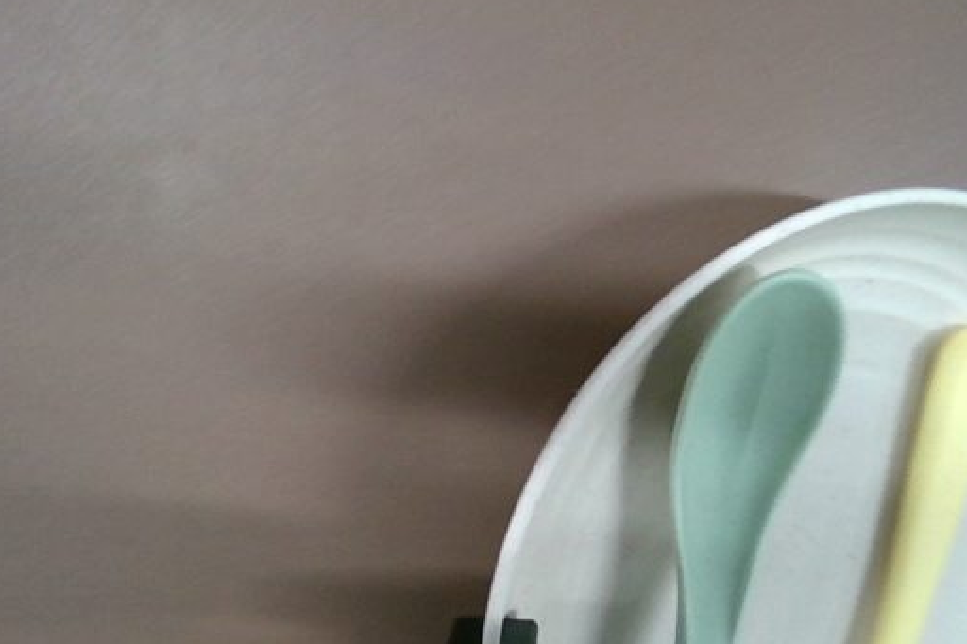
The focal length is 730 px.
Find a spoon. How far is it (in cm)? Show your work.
Position in the image: (762, 378)
Endpoints: (676, 629), (798, 271)
Apparent size = √((798 - 676)² + (629 - 271)²) = 378 px
Actual size ≈ 8.4 cm
Depth = focal length × actual size / apparent size = 730 × 8.4 / 378 = 16.2 cm
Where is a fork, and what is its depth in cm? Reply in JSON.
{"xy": [962, 391], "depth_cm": 17.6}
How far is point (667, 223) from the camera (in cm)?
17.9
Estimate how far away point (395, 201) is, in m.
0.169
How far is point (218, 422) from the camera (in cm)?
17.5
